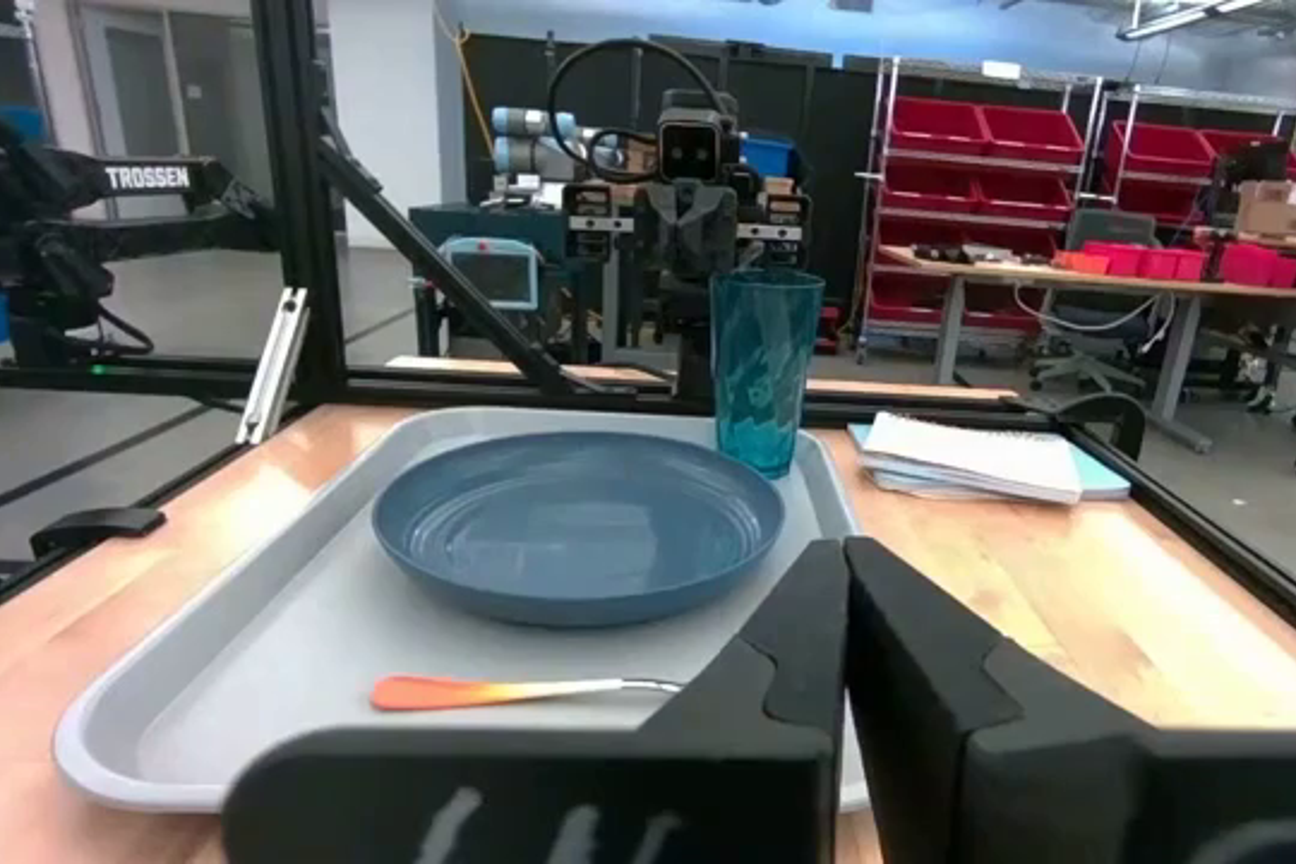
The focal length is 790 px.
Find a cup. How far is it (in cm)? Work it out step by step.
Location: (766, 301)
Opposite edges: (714, 373), (805, 373)
Apparent span = 805 − 714 = 91 px
True span ≈ 6.9 cm
Distance from the camera = focal length × true span / apparent span = 790 × 6.9 / 91 = 59.9 cm
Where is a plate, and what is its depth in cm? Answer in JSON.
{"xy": [570, 529], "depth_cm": 50.3}
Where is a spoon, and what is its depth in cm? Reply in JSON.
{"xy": [404, 692], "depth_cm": 34.9}
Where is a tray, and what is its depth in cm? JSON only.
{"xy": [260, 668], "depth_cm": 36.1}
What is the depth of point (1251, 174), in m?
3.487
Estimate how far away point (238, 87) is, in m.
4.337
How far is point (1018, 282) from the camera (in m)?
3.095
